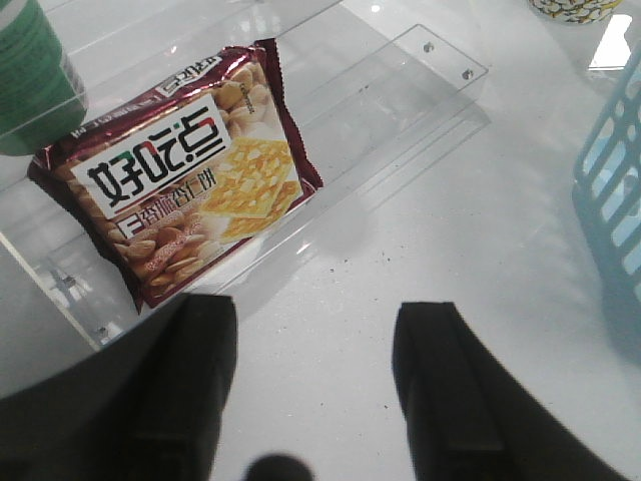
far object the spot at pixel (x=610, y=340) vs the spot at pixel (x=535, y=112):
the spot at pixel (x=535, y=112)
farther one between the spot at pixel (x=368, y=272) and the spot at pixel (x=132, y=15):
the spot at pixel (x=132, y=15)
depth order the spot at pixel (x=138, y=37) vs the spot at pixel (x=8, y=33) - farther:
the spot at pixel (x=138, y=37)
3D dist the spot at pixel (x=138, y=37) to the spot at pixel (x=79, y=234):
21.6 cm
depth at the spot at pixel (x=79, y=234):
36.2 cm
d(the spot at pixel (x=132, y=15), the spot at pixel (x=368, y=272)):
35.5 cm
